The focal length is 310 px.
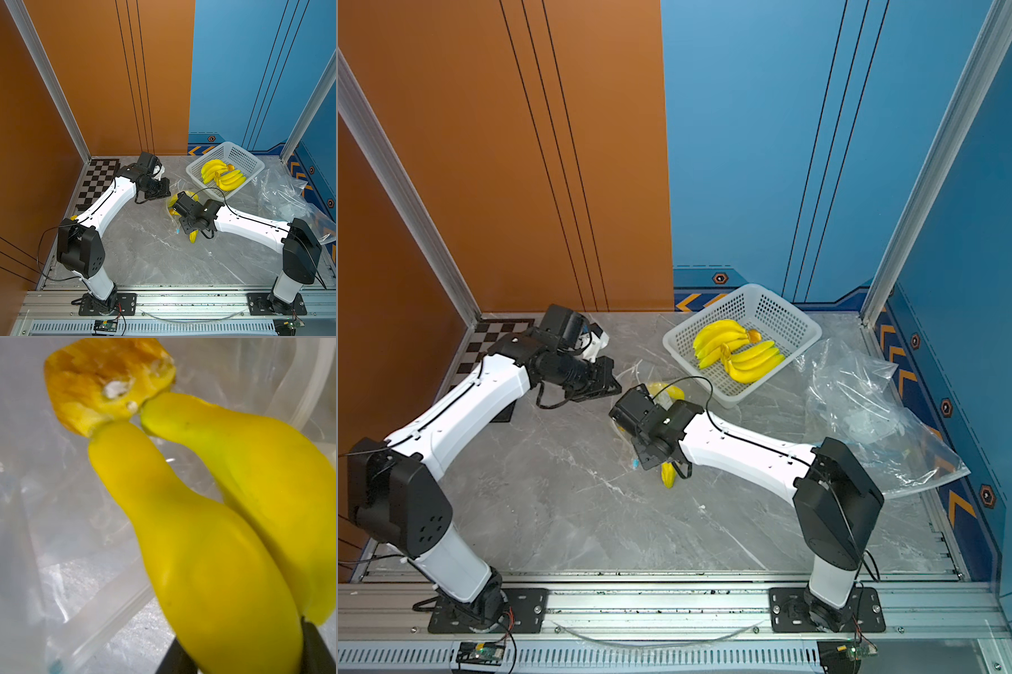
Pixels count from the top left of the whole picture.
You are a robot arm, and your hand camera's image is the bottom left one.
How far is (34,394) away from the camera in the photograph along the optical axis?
0.21 metres

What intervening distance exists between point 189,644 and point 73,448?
6.39 inches

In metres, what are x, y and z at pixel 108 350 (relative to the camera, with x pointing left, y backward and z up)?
(0.017, -0.097, 0.045)

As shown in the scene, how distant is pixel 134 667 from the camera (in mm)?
218

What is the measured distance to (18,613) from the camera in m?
0.23

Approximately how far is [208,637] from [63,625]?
0.557ft

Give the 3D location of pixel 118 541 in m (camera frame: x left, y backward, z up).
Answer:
(0.028, -0.212, -0.019)

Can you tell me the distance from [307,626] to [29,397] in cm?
20.1

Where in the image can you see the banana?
[214,567]

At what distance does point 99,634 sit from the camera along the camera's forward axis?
220 mm

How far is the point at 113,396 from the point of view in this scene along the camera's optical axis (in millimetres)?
93

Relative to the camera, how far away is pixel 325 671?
0.07 meters

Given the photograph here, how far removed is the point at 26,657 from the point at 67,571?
0.05 metres

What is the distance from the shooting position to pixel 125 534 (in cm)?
21.1

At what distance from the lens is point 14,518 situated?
22.1 cm
